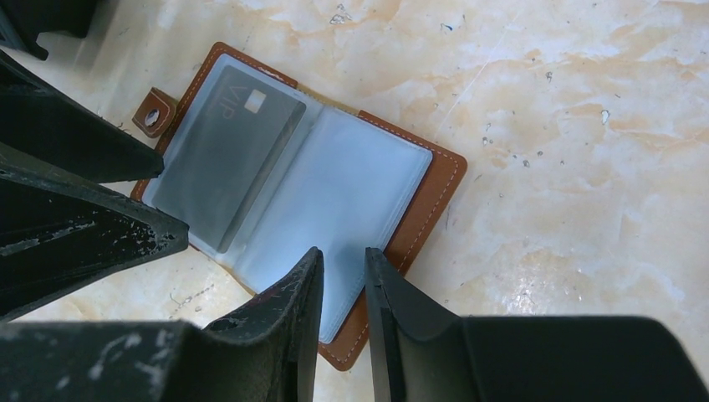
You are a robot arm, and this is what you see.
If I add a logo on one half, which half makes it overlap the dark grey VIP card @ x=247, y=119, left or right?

Left.

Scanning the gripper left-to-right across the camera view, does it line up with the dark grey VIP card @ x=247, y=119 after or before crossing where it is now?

Before.

